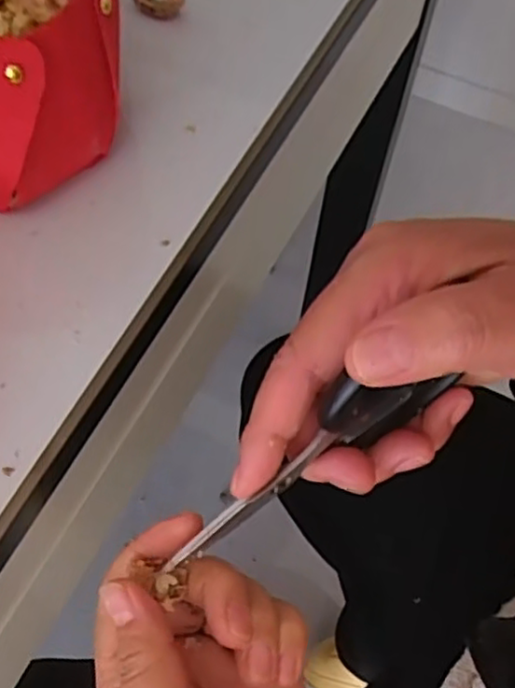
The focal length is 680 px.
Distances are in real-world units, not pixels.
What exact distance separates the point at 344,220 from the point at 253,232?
0.145 m

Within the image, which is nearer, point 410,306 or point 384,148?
point 410,306

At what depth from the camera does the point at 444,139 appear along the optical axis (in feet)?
5.124

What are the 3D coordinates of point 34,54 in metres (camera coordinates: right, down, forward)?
(-0.069, -0.084, 0.228)

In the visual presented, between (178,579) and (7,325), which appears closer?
(178,579)

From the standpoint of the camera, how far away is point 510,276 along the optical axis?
0.180 m

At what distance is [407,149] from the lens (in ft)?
5.253

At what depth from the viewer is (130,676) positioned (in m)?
0.181

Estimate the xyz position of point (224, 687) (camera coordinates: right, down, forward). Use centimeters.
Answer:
(-1.1, 11.6, 21.1)

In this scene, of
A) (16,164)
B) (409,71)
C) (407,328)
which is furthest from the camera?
(409,71)

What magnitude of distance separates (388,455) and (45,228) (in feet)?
0.511

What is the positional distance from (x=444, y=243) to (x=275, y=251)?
52.4 cm

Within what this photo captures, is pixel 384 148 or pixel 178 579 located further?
pixel 384 148

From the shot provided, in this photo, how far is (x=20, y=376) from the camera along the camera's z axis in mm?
238

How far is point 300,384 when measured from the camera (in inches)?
7.70

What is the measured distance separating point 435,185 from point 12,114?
152.1 cm

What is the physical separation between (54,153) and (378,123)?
49.9 centimetres

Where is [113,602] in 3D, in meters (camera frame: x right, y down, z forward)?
(-0.044, 0.079, 0.193)

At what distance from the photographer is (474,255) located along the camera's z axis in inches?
7.39

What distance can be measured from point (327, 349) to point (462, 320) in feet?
0.136

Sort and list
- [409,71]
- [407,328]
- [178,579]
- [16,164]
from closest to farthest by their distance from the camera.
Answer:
[407,328], [178,579], [16,164], [409,71]

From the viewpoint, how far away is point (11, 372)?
239 mm

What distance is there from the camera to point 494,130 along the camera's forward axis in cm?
152.6
